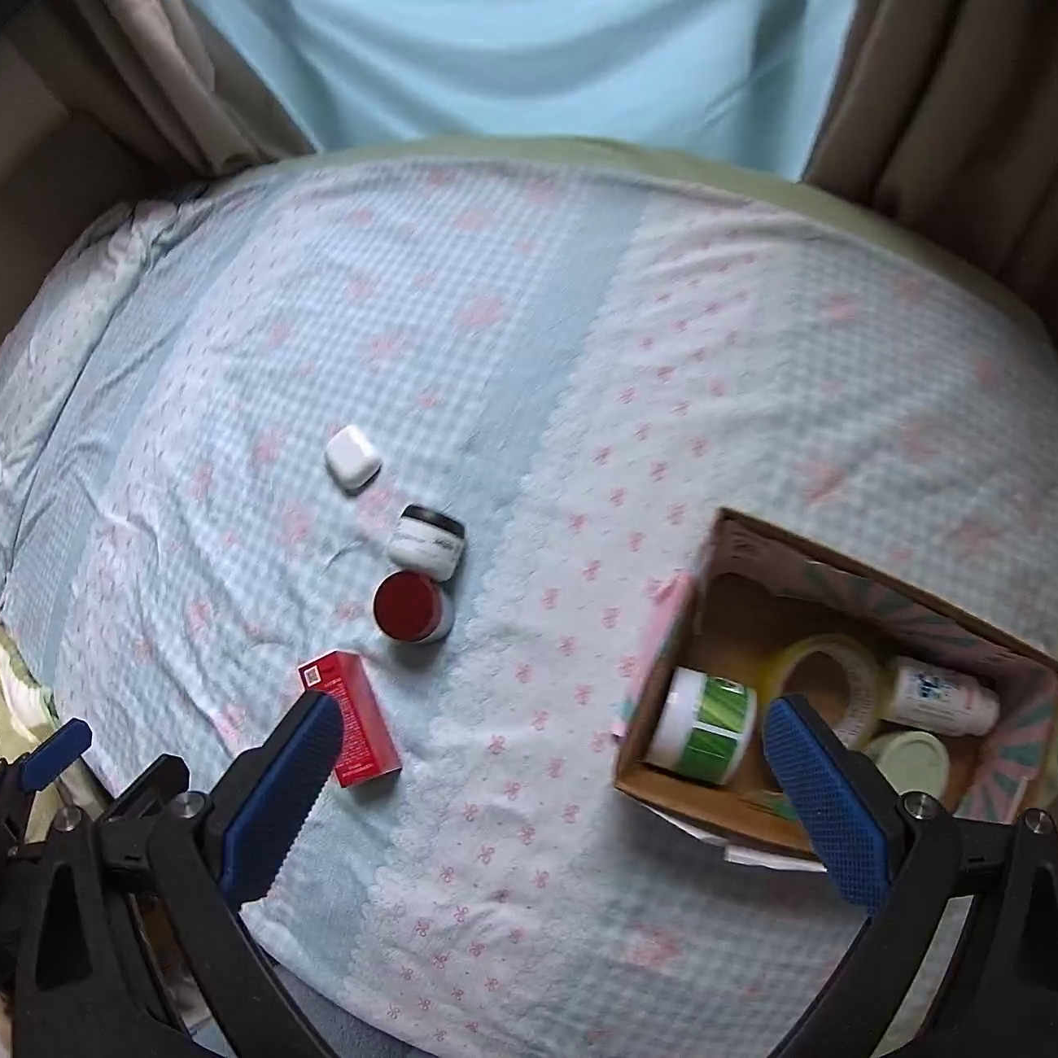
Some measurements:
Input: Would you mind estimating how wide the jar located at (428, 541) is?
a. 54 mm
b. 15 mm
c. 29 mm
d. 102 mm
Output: a
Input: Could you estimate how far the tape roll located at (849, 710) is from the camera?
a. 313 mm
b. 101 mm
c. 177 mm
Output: a
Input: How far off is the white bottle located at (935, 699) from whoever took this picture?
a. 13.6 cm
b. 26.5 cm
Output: b
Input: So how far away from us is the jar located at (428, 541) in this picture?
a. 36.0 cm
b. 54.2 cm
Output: a
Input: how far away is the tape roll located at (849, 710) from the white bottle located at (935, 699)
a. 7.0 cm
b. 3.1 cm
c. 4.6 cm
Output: a
